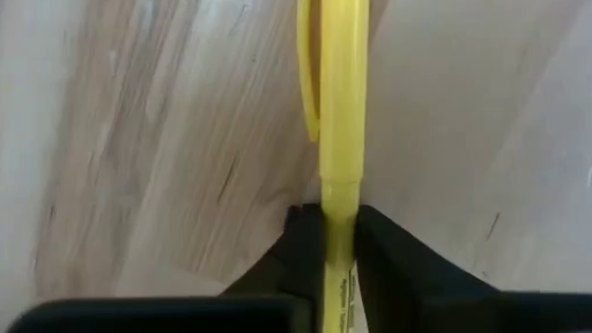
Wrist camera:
<question>How far from pixel (x=548, y=132) is pixel (x=586, y=266) in mm? Format: JSON</question>
<answer>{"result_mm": 43}</answer>
<question>How far off is pixel (x=586, y=266) from whoever took this picture in mm? Format: JSON</question>
<answer>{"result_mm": 106}</answer>
<question>If I drew a straight line from pixel (x=417, y=163) to pixel (x=464, y=4), how long would it be in mm? Format: JSON</question>
<answer>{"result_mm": 41}</answer>
<question>What's the z-distance of pixel (x=548, y=132) from the camera in mm? Format: JSON</question>
<answer>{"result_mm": 95}</answer>
<question>Say how far pixel (x=491, y=220) is from pixel (x=106, y=208). Use mm. Format: JSON</question>
<answer>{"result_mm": 112}</answer>
